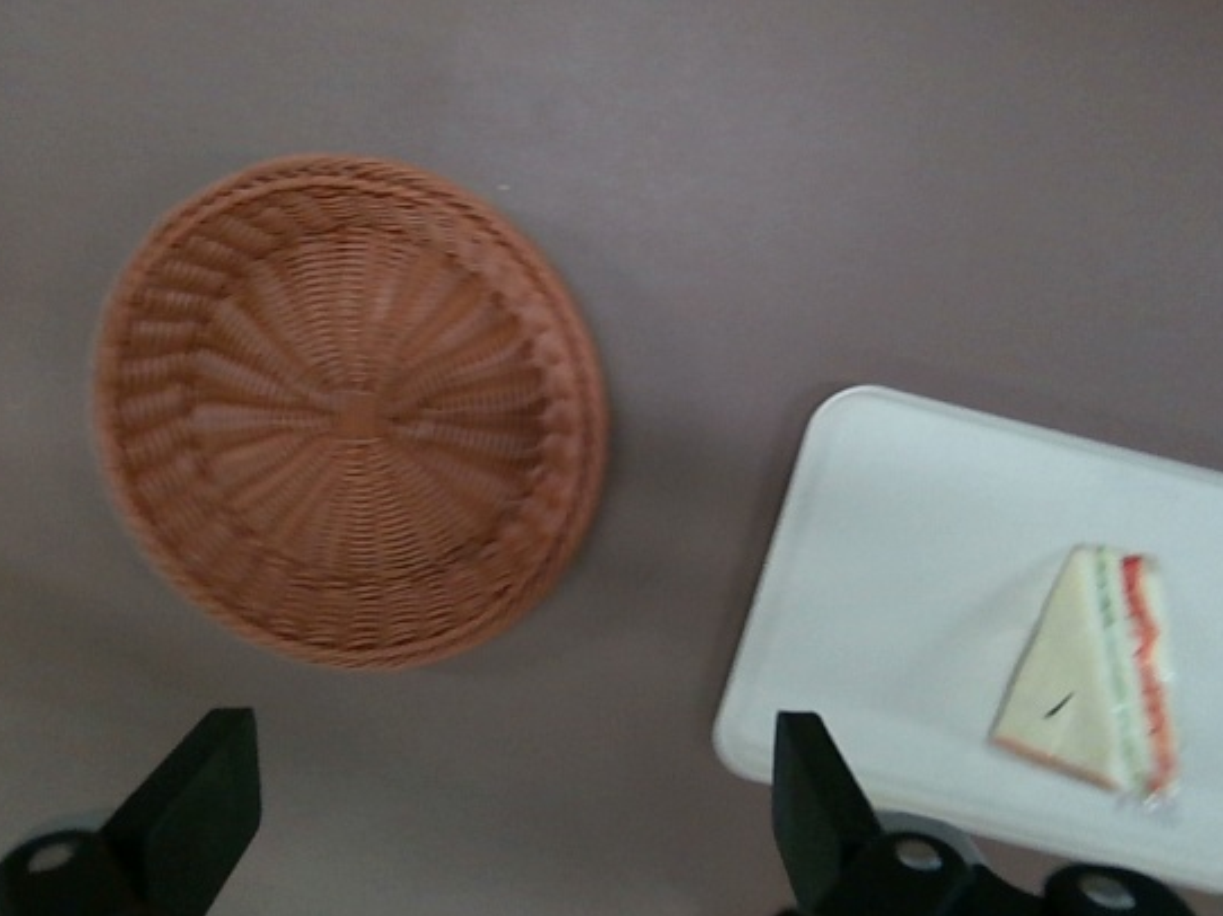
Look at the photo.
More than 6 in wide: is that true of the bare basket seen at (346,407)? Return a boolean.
True

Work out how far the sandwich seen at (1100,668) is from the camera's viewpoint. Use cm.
Roughly 49.1 cm from the viewpoint.

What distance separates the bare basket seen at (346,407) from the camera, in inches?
It's about 20.9 in away.

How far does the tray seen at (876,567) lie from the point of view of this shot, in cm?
About 54.7 cm from the camera.

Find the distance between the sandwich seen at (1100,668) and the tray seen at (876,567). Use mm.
That's roughly 132 mm.

